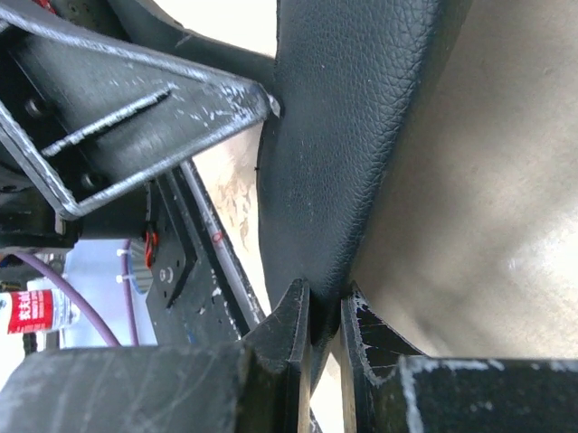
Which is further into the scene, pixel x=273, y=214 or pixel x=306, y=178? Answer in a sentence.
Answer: Checking pixel x=273, y=214 against pixel x=306, y=178, the farther from the camera turns out to be pixel x=273, y=214.
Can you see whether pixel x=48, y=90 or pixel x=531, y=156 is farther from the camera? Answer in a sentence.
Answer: In this photo, of pixel x=48, y=90 and pixel x=531, y=156, the more distant one is pixel x=48, y=90.
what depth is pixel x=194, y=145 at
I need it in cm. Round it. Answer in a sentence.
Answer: In this image, the depth of pixel x=194, y=145 is roughly 15cm.
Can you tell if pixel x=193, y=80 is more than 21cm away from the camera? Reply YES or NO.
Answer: NO
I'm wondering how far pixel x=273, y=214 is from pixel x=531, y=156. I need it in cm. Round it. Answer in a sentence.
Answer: The distance separating pixel x=531, y=156 and pixel x=273, y=214 is roughly 10cm.
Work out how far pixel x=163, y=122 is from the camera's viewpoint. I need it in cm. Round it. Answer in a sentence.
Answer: Along the camera's viewing axis, pixel x=163, y=122 is 15cm out.
